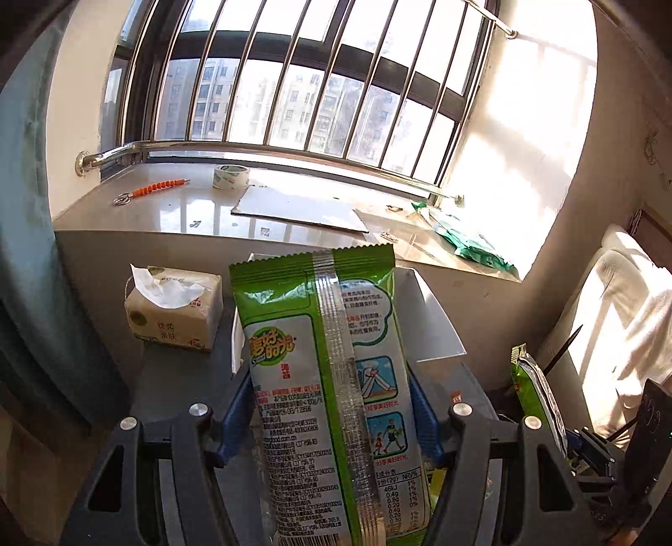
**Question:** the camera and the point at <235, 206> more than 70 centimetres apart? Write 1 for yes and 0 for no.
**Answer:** 0

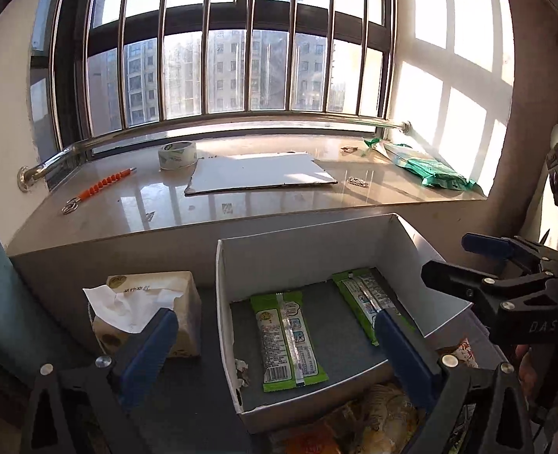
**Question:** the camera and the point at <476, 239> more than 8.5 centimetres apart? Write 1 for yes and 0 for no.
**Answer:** 1

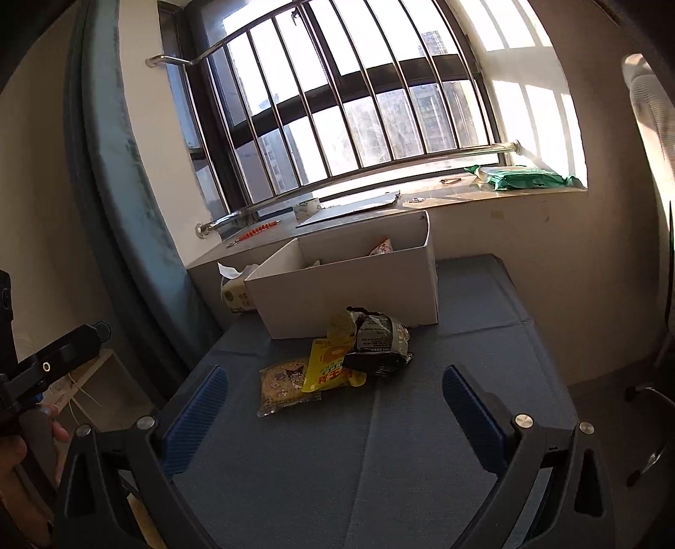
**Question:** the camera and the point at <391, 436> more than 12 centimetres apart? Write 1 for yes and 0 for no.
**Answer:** 1

